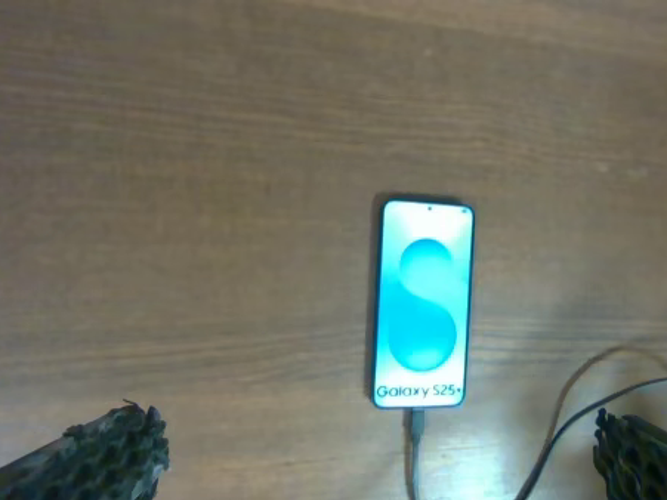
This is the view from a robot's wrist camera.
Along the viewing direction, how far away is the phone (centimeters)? 36.9 cm
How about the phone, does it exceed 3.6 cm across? yes
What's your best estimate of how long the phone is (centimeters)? 15.9 cm
